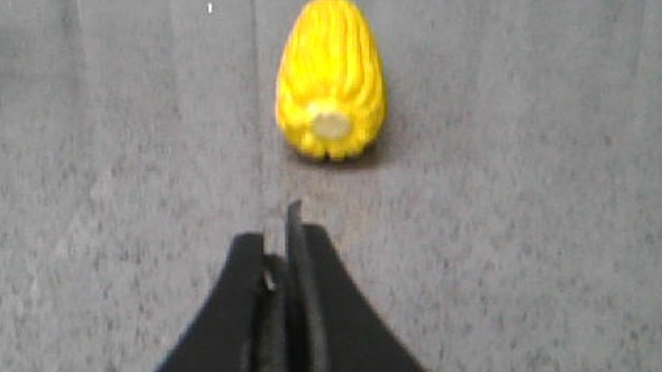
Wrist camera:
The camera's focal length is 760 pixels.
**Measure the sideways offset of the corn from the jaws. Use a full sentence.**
The left-right offset of the corn with respect to the end effector is 0.9 inches right.

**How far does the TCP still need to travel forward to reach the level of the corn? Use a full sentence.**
Along where the gripper points, the separation between its tips and the corn is 8.8 inches.

